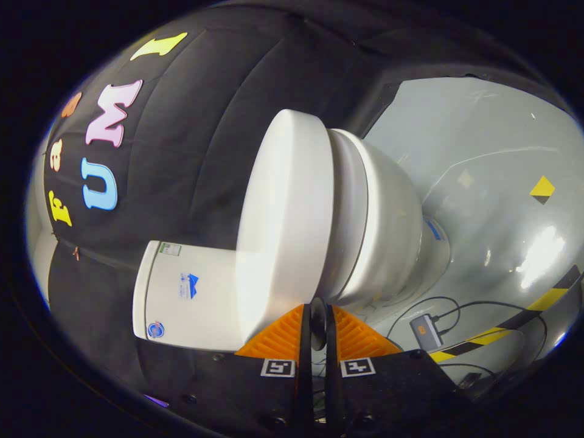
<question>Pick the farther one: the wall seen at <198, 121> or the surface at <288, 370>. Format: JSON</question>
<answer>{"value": "wall seen at <198, 121>"}</answer>
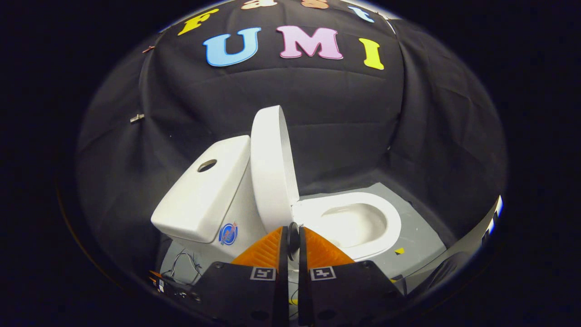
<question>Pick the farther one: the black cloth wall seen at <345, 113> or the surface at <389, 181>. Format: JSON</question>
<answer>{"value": "surface at <389, 181>"}</answer>
